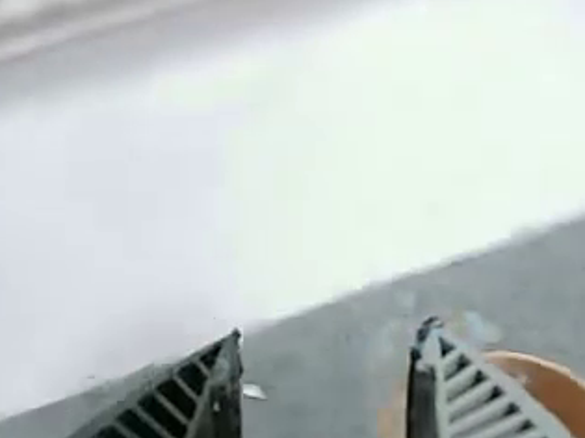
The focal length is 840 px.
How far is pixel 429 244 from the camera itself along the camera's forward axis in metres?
0.556

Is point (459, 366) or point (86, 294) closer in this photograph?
point (459, 366)

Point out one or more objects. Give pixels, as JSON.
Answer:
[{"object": "paper cups", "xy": [580, 416]}]

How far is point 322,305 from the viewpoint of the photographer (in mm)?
555

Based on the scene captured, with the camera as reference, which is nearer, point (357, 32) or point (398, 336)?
point (357, 32)

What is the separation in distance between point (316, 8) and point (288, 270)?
17.4 centimetres

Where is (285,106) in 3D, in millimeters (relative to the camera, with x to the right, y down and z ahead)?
(-4, -61, 457)

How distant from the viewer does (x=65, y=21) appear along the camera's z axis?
371mm

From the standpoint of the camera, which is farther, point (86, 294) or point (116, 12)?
point (86, 294)

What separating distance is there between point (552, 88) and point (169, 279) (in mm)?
257

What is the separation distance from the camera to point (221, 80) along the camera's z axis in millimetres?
435

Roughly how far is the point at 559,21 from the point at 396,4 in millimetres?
105

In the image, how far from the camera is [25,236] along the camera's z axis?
45.3 cm

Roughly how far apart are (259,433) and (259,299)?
89 millimetres

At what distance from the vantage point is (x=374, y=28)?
1.464 feet

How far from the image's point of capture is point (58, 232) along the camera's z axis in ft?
1.508

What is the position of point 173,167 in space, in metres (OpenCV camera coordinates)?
(-0.065, -0.028, 0.458)

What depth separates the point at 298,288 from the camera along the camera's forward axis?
542 mm
